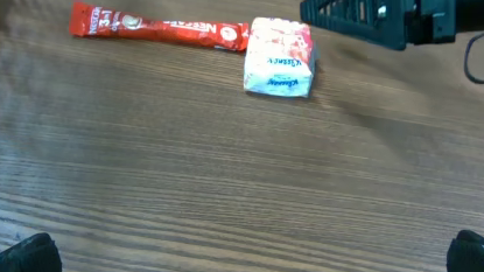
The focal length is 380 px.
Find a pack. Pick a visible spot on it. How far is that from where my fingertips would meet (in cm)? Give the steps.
Where the fingertips would meet: at (252, 254), depth ≈ 9.5 cm
Pack: at (279, 57), depth ≈ 30.2 cm
Forward = object depth - fingertip depth = 30.2 - 9.5 = 20.7 cm
Right of the fingertips ≈ 1.9 cm
Down from the fingertips ≈ -8.3 cm
Straight-line distance = √(forward² + right² + down²) = √(20.7² + 1.9² + (-8.3)²) = 22.4 cm
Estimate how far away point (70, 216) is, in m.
0.228
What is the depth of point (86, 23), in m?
0.315
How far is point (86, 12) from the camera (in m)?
0.319
